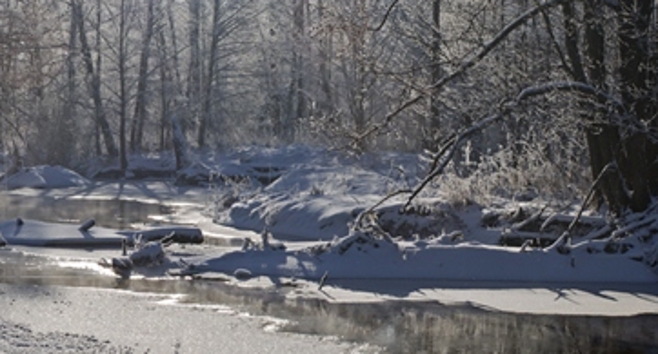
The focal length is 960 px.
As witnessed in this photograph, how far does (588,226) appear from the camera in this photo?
41.5 ft

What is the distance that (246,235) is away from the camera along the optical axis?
51.6 feet

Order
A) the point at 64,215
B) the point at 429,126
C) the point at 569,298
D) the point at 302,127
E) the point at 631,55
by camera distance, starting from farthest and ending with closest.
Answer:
the point at 302,127
the point at 64,215
the point at 429,126
the point at 631,55
the point at 569,298

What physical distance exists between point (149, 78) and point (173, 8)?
2924 millimetres

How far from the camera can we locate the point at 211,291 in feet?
33.9

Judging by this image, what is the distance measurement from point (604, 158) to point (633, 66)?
1.30 meters

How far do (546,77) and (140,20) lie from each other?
23937 mm

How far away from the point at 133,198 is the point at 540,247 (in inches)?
537

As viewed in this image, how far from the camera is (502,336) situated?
8456 mm

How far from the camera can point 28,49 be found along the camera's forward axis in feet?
38.6

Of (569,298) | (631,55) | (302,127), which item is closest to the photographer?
(569,298)

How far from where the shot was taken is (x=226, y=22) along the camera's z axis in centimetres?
3781

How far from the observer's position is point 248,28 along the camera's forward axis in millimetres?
40322

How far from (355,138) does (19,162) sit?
20.8 m

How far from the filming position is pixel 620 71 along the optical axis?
12.4m

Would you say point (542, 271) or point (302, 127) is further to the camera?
point (302, 127)

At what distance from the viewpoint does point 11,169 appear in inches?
1159

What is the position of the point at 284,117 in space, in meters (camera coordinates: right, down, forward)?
(-1.99, -2.58, 41.34)

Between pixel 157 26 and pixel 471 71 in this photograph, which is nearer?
pixel 471 71

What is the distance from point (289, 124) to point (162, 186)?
39.5 feet

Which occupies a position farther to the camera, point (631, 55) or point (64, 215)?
point (64, 215)

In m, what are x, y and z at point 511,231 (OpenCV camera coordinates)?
(2.35, 0.72, 12.94)

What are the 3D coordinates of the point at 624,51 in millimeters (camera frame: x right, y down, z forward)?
(3556, -1530, 12265)
